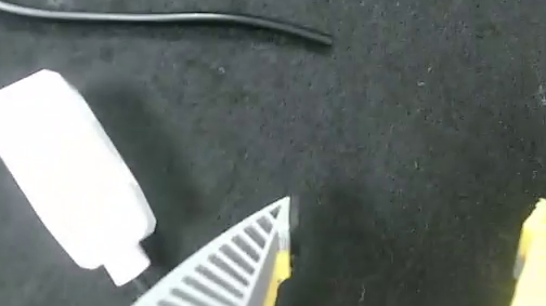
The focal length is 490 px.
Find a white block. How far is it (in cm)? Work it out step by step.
Location: (69, 169)
Opposite edges: (13, 83), (137, 276)
Span in pixels = sqrt((137 - 13)**2 + (276 - 83)**2) = 229 px
True span ~ 6.0 cm
Depth = focal length * true span / span in pixels = 490 * 6.0 / 229 = 12.8 cm
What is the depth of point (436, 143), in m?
0.176
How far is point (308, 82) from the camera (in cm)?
17.0
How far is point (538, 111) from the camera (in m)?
0.186
